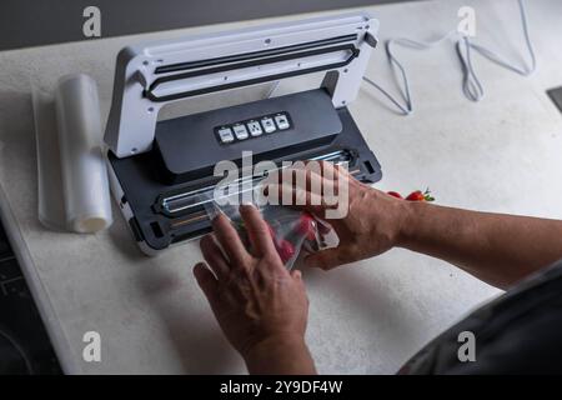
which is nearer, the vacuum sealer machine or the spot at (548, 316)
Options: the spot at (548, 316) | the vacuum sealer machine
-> the spot at (548, 316)
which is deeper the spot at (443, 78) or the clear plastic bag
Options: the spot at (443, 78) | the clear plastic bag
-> the spot at (443, 78)
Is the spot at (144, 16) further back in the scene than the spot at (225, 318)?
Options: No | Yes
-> Yes
